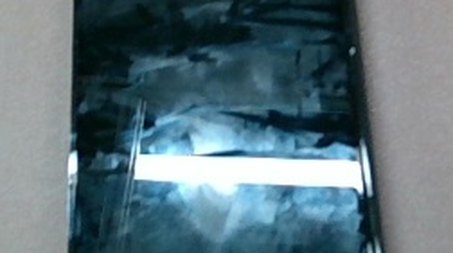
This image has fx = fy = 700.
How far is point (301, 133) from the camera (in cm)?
16.2
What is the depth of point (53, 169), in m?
0.180
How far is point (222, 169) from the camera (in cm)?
16.2
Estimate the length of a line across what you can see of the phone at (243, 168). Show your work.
True span ~ 7.1 cm
Opposite edges: (71, 168), (369, 168)
Span in the image = 369 - 71 = 298 px
